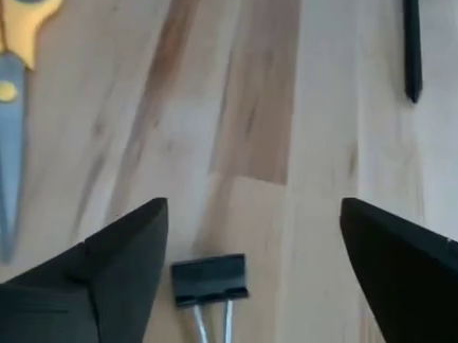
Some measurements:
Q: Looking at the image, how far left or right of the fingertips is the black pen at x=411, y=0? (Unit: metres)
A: 0.132 metres right
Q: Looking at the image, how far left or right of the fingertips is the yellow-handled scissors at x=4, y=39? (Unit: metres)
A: 0.127 metres left
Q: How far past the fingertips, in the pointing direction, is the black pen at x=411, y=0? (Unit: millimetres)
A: 193 millimetres
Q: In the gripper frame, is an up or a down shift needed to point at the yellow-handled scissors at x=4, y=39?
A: up
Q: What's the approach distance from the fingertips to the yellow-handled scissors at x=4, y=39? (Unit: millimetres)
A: 91 millimetres
